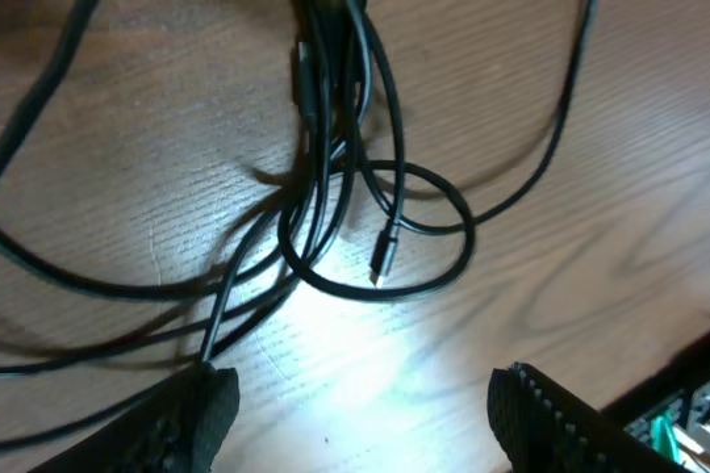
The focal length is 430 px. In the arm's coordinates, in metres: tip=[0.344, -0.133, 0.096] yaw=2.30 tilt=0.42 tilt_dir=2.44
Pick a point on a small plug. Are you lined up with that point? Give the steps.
Small plug: at (385, 242)
Going straight down, the gripper lands at: (265, 227)
Offset right in the image ~ 0.049 m
Offset up in the image ~ -0.007 m
Image right, in the arm's axes = (cos(yaw), sin(yaw)) = (cos(2.30), sin(2.30)) = (-0.666, 0.746)
Image up, in the arm's axes = (-sin(yaw), cos(yaw)) = (-0.746, -0.666)
Move = offset right * image right + offset up * image up = 0.049 * (-0.666, 0.746) + (-0.007) * (-0.746, -0.666) = (-0.027, 0.041) m
Target = tip + move = (0.344, -0.133) + (-0.027, 0.041) = (0.317, -0.092) m
Distance to move = sqrt((-0.027)**2 + 0.041**2) = 0.049 m
Lined up (within 0.02 m)? 0.049 >= 0.02, so no
